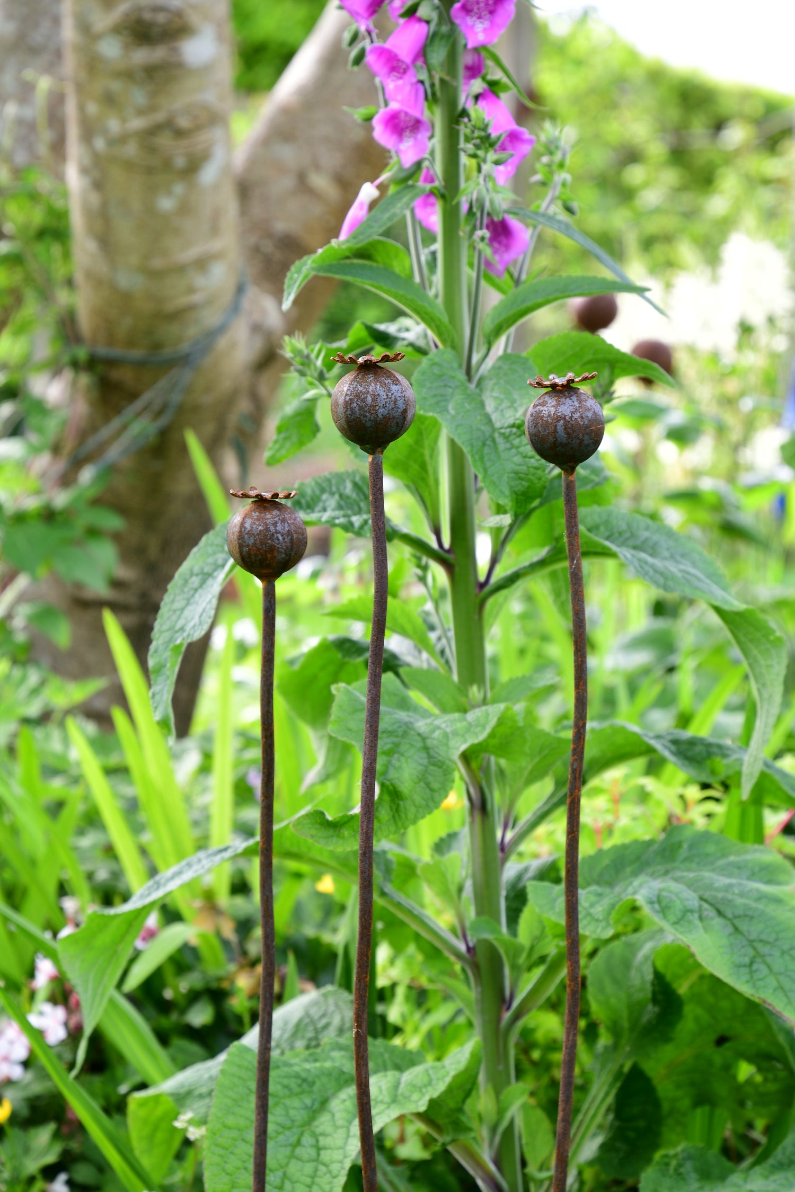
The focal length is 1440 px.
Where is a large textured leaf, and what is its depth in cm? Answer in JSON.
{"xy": [285, 1037], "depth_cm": 94.9}
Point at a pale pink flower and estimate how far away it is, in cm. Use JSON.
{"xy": [510, 136], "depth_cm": 95.1}
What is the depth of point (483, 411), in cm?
81.6
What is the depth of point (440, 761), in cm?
76.9
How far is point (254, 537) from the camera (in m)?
0.686
